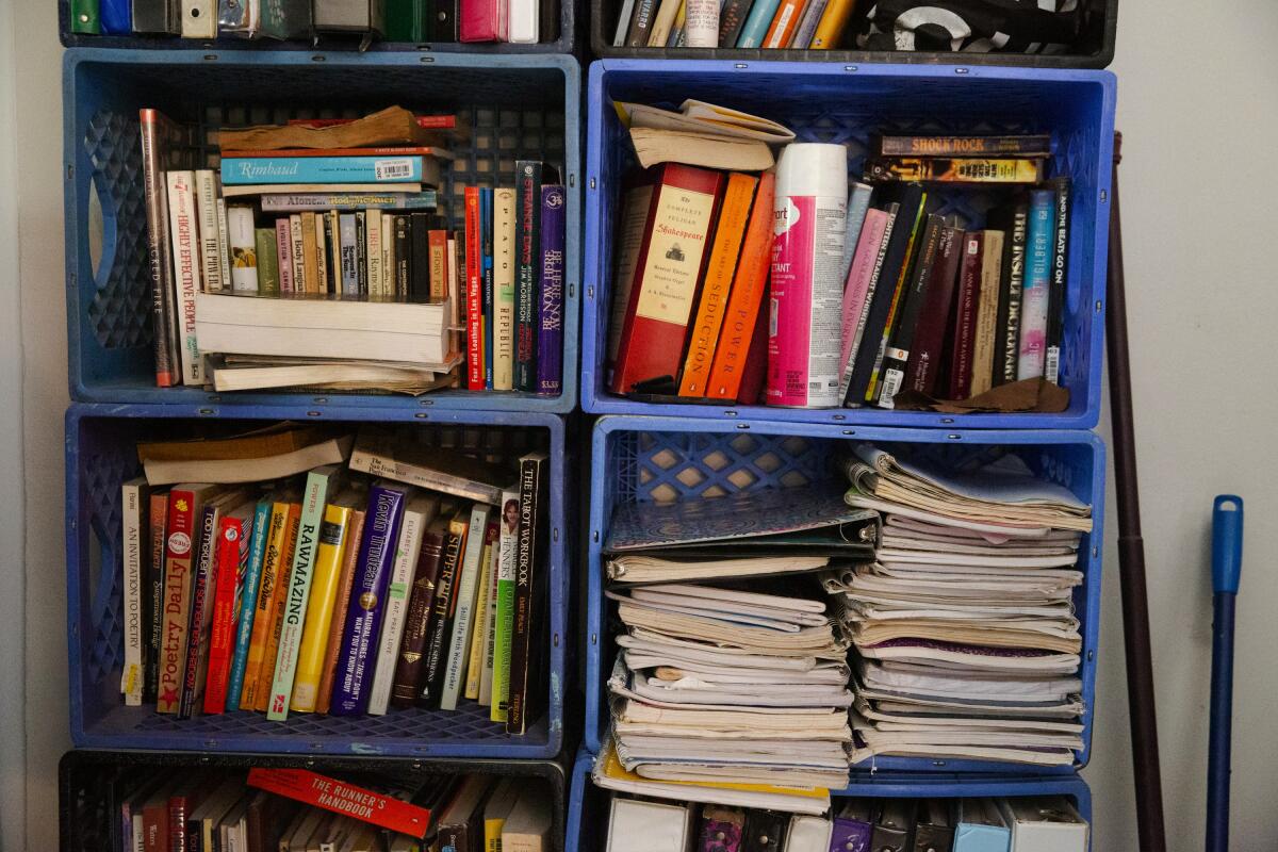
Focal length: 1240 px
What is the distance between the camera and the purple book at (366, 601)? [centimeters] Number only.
119.1

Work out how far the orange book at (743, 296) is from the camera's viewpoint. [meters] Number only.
1.145

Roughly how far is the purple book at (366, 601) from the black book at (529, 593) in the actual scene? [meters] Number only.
0.160

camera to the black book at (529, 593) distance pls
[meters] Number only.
1.170

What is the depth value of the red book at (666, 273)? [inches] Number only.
44.8

